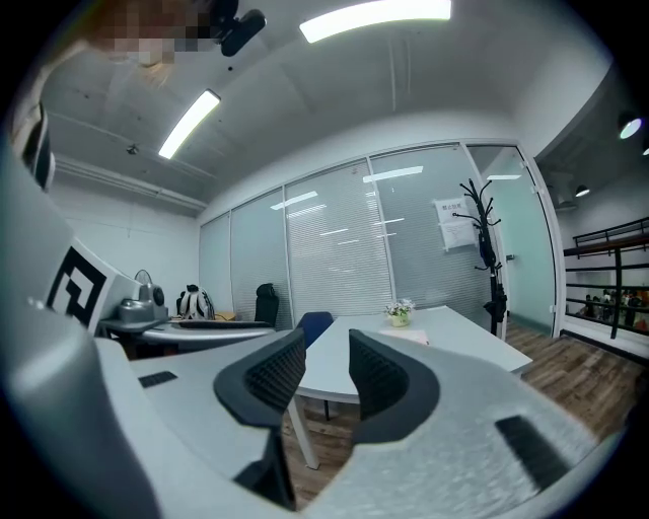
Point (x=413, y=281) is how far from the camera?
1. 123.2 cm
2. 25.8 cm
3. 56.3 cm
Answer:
1
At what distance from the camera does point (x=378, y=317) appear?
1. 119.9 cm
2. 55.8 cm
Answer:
1
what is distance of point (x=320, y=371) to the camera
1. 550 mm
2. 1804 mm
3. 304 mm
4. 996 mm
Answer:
1
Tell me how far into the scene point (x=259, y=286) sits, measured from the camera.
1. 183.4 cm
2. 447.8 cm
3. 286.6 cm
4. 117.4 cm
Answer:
1
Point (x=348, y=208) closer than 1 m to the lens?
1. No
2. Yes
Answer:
1
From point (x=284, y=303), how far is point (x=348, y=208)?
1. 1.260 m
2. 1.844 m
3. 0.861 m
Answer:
1
